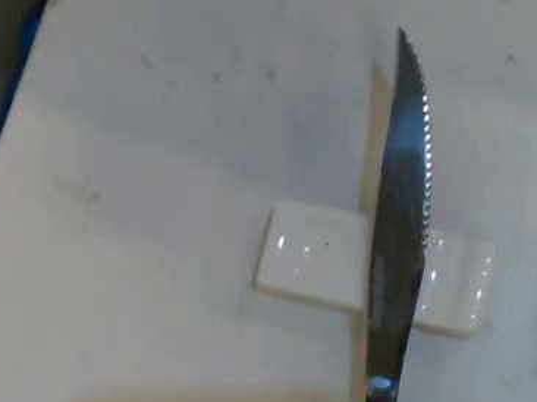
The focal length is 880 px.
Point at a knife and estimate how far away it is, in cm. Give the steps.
Position in the image: (395, 291)
Opposite edges: (368, 314), (413, 319)
Apparent size = √((413 − 368)² + (319 − 314)²) = 45 px
Physical size ≈ 1.4 cm
Distance = focal length × physical size ÷ apparent size = 880 × 1.4 ÷ 45 = 27.4 cm
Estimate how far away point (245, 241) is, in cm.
31.7
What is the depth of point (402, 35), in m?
0.30
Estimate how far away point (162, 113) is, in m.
0.33
